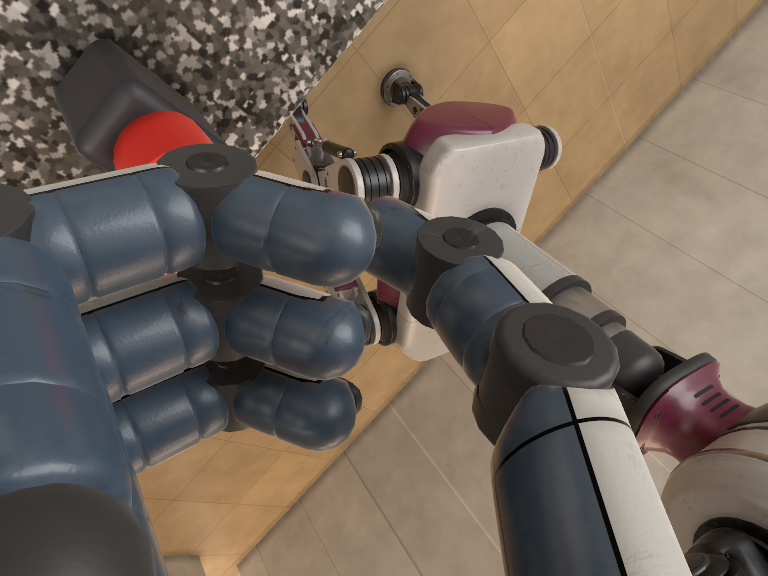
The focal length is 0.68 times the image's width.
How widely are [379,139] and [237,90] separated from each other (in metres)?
1.197

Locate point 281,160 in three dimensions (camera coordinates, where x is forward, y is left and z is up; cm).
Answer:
(133.1, 25.7, 31.9)

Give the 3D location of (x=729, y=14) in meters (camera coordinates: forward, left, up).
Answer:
(1.993, -1.296, 1.026)

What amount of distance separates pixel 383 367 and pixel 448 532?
0.654 m

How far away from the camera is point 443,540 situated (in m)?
1.966

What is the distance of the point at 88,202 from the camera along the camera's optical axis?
0.075 meters

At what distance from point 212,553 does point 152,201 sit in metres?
2.542

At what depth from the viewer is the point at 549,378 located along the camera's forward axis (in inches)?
3.36

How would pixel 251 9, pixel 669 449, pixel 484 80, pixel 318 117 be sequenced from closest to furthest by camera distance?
pixel 251 9
pixel 669 449
pixel 318 117
pixel 484 80

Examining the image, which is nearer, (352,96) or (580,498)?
(580,498)

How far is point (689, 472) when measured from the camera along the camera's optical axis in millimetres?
591

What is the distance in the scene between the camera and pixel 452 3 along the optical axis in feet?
4.373

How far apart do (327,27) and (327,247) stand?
26.8 centimetres

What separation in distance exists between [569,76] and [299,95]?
1644 millimetres

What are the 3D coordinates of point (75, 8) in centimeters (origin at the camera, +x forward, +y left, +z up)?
(23.9, 13.9, 12.6)

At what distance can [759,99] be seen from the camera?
1.939m

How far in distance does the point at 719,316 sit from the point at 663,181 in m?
0.566

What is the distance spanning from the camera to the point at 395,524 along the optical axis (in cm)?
208.8

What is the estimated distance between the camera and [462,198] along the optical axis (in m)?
0.923

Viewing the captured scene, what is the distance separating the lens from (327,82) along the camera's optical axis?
4.183 ft

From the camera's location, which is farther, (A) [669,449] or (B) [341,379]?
(A) [669,449]

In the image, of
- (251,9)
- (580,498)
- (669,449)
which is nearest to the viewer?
(580,498)

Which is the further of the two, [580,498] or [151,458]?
[151,458]
